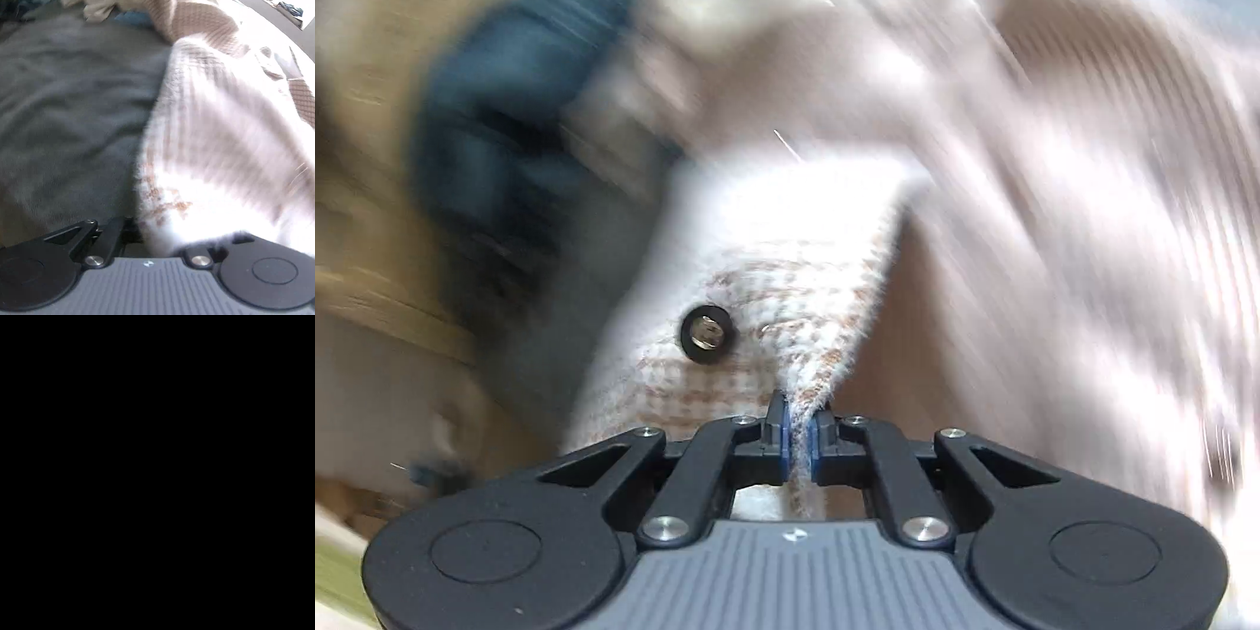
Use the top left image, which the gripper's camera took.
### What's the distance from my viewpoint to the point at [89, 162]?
196 millimeters

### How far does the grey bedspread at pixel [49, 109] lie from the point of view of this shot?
209 millimeters

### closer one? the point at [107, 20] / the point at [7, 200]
The point at [7, 200]

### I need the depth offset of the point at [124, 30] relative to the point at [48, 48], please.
62 millimeters

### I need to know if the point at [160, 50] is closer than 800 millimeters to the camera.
Yes

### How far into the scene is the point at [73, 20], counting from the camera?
313 millimeters

